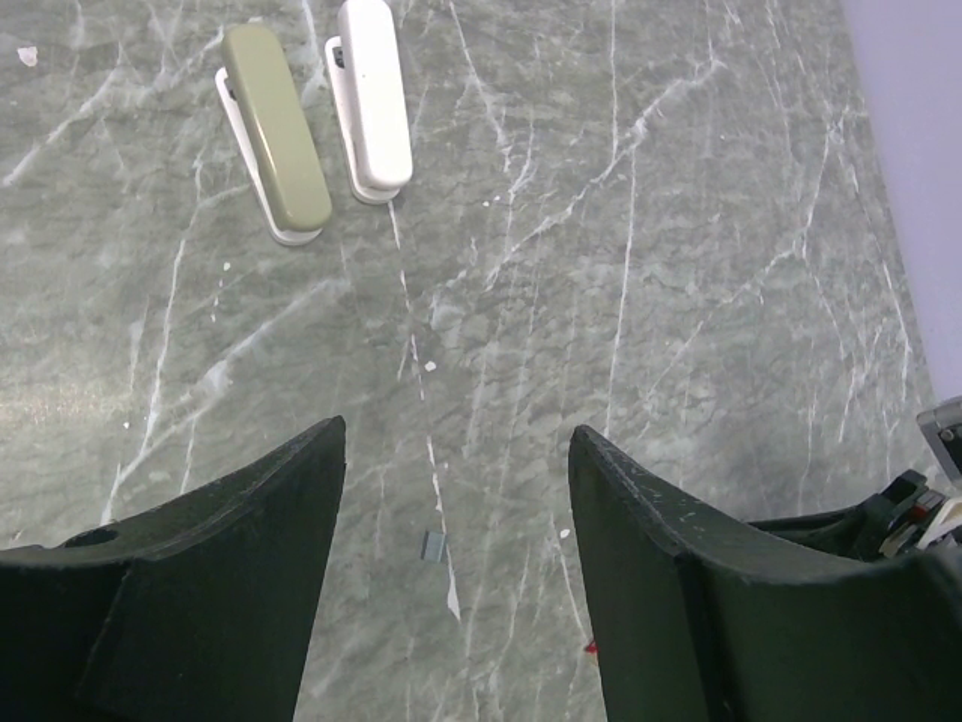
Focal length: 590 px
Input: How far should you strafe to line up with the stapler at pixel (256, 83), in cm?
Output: 11 cm to the left.
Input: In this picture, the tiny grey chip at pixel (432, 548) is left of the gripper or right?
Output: Left.
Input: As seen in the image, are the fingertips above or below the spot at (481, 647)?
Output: Above.
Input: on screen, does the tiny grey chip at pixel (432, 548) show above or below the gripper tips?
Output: Below.
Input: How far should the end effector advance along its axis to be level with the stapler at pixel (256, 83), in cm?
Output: 21 cm.
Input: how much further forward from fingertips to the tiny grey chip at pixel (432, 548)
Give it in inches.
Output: 2 in.
